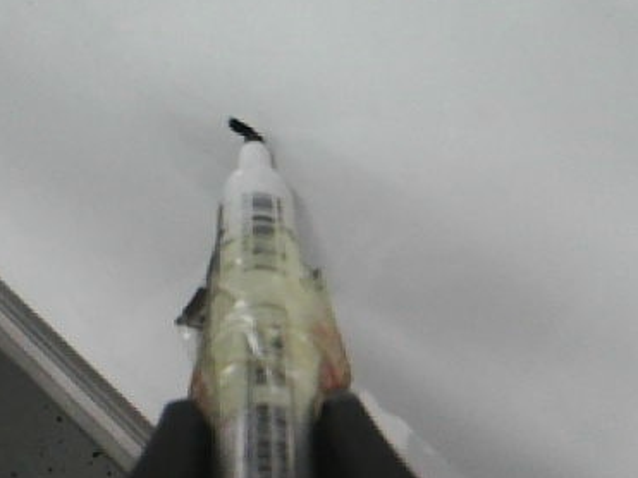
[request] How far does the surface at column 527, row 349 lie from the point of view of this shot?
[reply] Approximately 0.166m.
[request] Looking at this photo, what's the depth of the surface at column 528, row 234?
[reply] Approximately 0.156m.
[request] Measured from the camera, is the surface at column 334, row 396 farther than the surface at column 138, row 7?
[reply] No.
